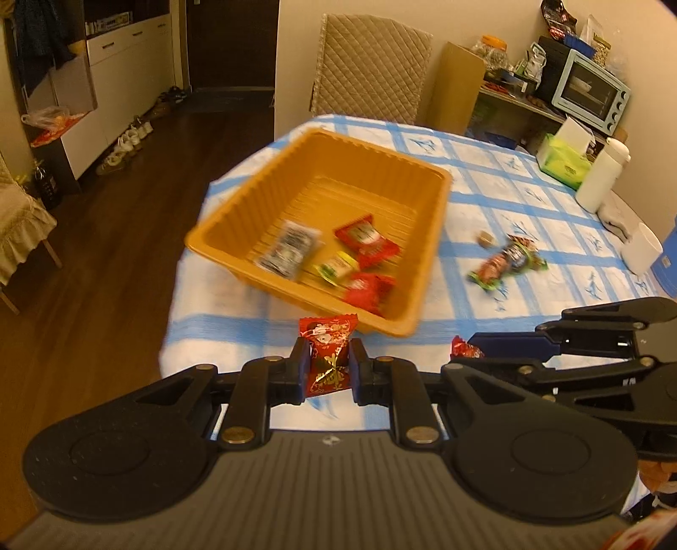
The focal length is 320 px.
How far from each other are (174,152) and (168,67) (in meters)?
1.182

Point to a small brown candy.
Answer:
[485,238]

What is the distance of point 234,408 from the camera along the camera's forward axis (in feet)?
0.233

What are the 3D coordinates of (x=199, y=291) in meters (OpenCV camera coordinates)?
(-0.135, 0.024, 0.305)

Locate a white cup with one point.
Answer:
(641,250)

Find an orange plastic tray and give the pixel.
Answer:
[237,203]

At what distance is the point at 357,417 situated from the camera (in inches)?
9.51

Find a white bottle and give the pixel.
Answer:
[603,174]

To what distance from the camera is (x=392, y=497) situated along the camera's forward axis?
0.141 feet

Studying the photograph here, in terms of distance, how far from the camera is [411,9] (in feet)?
3.089

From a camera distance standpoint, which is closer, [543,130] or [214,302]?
[214,302]

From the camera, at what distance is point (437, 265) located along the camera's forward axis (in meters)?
0.363

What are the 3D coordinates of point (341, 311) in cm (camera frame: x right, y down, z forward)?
(0.8, 3.2, 23.2)

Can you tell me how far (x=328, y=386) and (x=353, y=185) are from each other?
0.345 m

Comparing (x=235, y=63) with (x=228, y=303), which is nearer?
(x=228, y=303)

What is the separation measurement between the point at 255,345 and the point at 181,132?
88.48 inches

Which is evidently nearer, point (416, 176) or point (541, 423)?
point (541, 423)

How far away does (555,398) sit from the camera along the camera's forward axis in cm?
9.3

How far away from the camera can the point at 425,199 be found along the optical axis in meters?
0.407

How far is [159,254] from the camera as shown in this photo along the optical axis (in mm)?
1253

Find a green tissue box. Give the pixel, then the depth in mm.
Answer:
[563, 161], 559 mm

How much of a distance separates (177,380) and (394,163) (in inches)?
15.18
